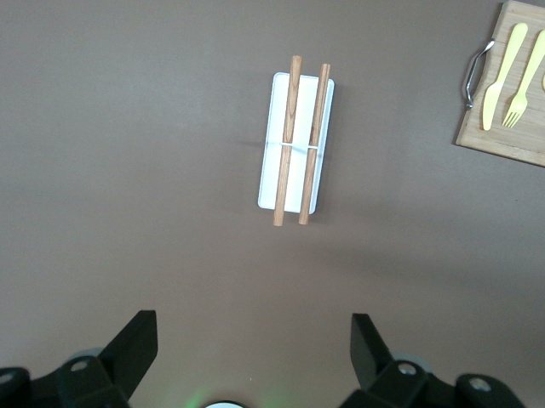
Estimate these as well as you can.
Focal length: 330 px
checking depth order, the spot at pixel [176, 103] or the spot at pixel [420, 375] nearer the camera? the spot at pixel [420, 375]
From where this photo was taken, how far away is the spot at pixel [106, 195]? about 62.0 centimeters
The spot at pixel [282, 112] is how far from the camera? about 56.8 centimeters
I need to know: is the spot at pixel [135, 340] nearer the camera than the spot at pixel [454, 299] is? Return a boolean. true
What's the camera depth reading for the spot at pixel [421, 114]? about 58.1 centimeters
What is the true 3D distance from the spot at pixel [106, 195] to the spot at pixel [135, 340]? about 56.3 centimeters
